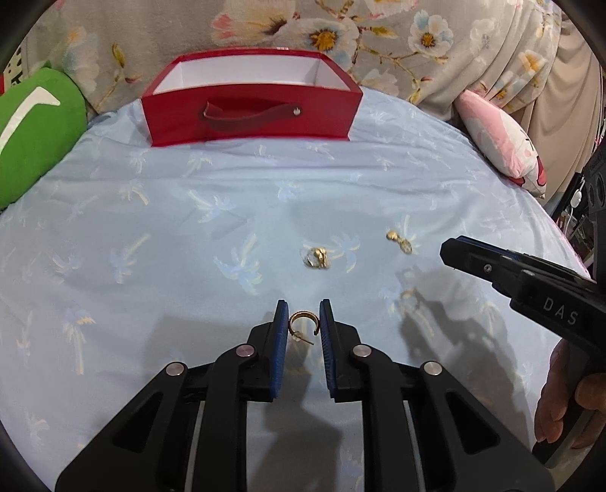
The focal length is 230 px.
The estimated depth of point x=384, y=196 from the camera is twenty-six centimetres.
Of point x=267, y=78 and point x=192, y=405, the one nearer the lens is point x=192, y=405.
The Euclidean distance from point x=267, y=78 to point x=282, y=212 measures forty-two centimetres.
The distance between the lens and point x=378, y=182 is twenty-eight centimetres.
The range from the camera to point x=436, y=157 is forty centimetres.
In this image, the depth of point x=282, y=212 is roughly twenty-two centimetres.
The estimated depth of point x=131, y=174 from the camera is twenty-three centimetres.
